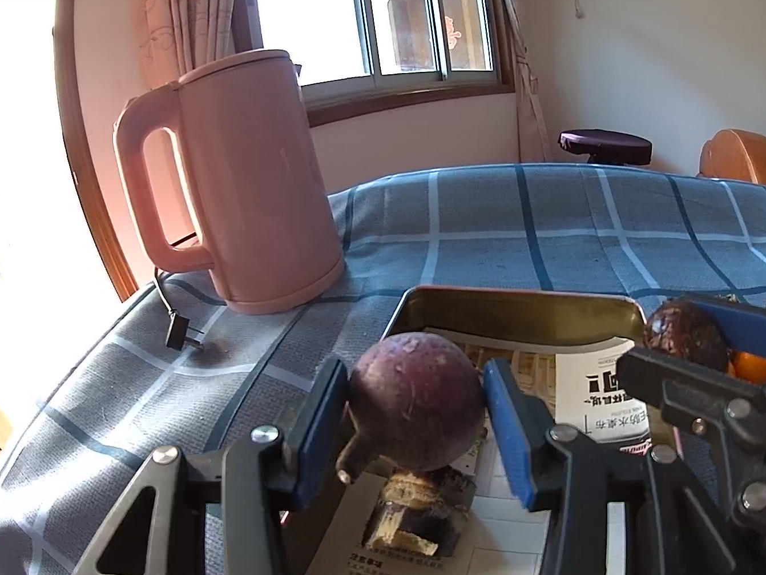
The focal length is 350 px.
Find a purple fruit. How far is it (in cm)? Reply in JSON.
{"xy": [416, 396], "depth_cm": 10.2}
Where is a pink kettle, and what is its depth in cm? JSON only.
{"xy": [236, 117], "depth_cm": 23.1}
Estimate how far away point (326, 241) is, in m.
0.329
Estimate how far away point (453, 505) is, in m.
0.111
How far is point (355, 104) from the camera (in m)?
1.166
